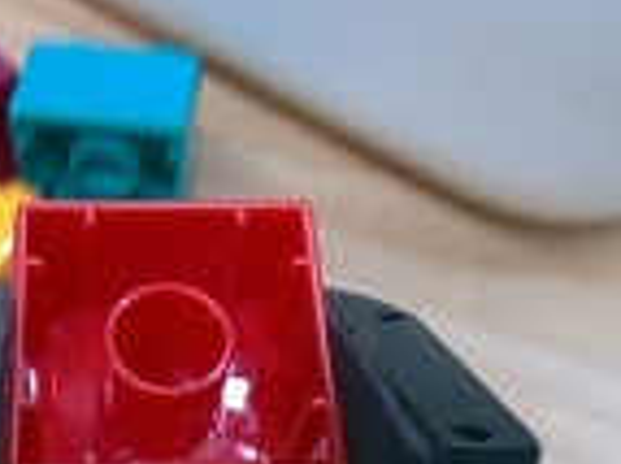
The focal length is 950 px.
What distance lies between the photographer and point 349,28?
0.176 meters

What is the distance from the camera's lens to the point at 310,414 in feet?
0.305

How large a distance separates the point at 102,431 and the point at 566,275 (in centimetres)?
11.8

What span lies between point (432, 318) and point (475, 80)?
43 millimetres

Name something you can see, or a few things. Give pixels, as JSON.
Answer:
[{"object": "red brick", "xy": [167, 370]}]

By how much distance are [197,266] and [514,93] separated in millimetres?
78

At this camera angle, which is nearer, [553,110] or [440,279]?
[553,110]

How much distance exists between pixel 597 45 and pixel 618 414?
0.062m

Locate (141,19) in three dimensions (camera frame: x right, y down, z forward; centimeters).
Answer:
(-4.0, -5.0, 22.5)

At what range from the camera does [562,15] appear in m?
0.152

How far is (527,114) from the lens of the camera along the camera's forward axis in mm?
169

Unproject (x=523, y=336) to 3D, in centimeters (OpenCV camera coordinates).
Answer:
(3.7, 1.9, 18.2)

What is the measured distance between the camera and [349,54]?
0.590 ft

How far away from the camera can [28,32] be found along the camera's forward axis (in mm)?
220

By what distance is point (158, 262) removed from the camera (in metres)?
0.105

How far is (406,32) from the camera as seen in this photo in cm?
16.9
